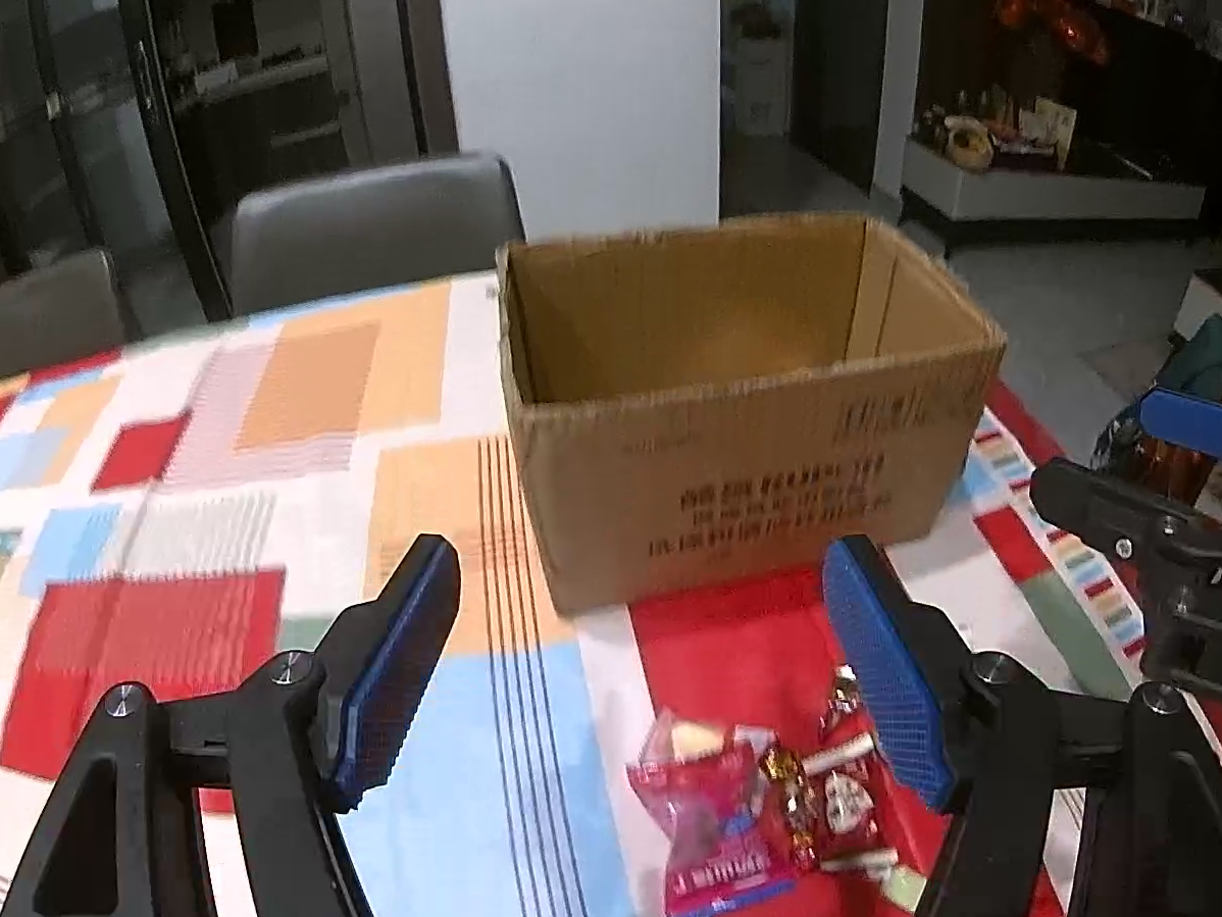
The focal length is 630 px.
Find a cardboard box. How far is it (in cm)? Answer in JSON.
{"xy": [730, 399], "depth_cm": 24.6}
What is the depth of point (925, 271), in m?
0.330
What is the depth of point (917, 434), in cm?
28.5
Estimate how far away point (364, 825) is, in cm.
22.7
